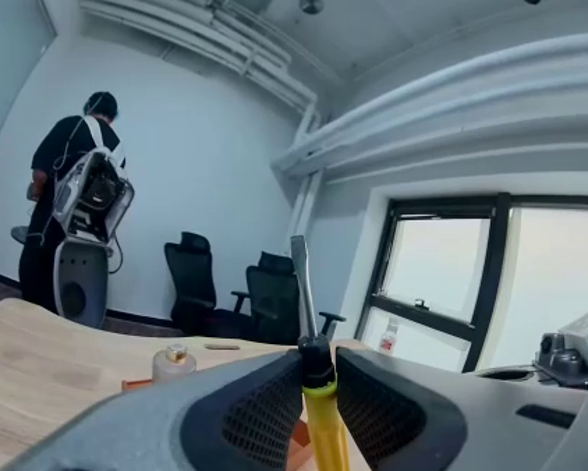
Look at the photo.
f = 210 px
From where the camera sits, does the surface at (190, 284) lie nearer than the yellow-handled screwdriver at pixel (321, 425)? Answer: No.
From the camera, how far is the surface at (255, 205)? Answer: Approx. 2.26 m.
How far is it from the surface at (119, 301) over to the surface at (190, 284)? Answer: Approx. 0.83 m.
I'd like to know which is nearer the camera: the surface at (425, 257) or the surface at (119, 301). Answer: The surface at (425, 257).
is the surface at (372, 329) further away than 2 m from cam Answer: No.
